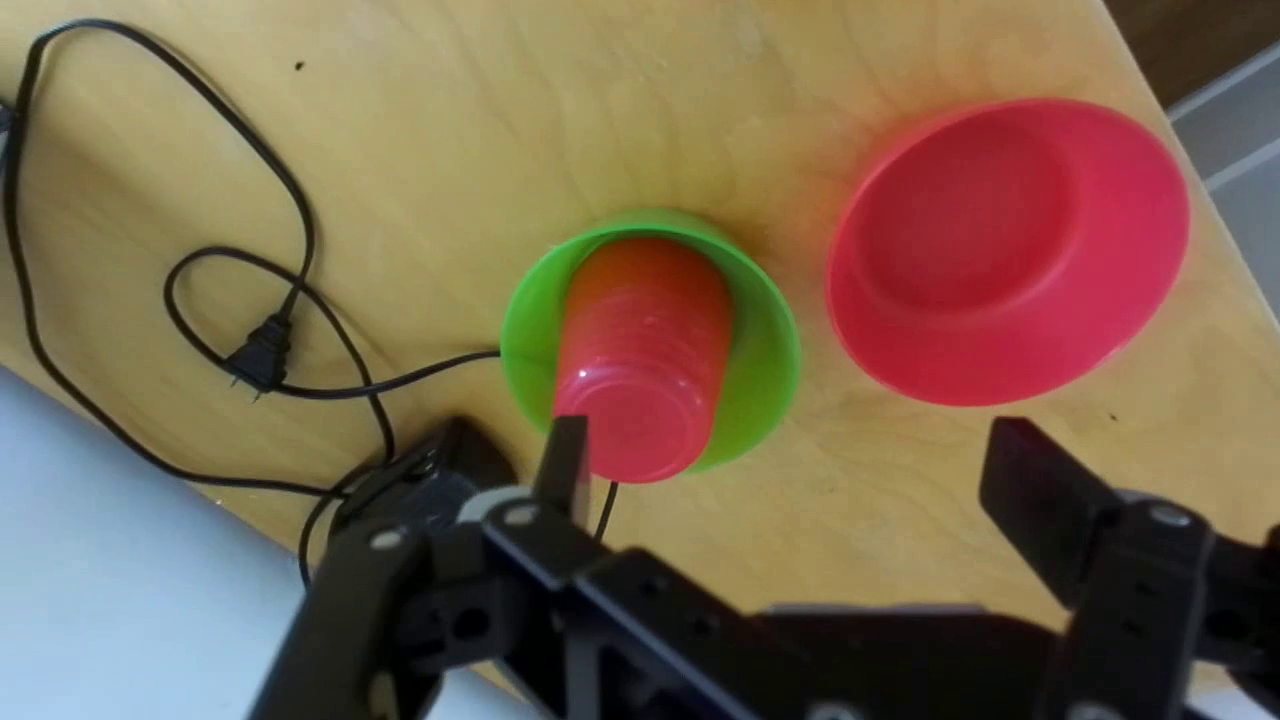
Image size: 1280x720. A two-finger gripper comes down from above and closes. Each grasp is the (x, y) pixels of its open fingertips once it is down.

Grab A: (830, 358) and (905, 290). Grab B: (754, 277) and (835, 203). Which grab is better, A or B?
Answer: A

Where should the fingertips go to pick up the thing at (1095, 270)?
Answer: [[1059, 184], [1171, 112]]

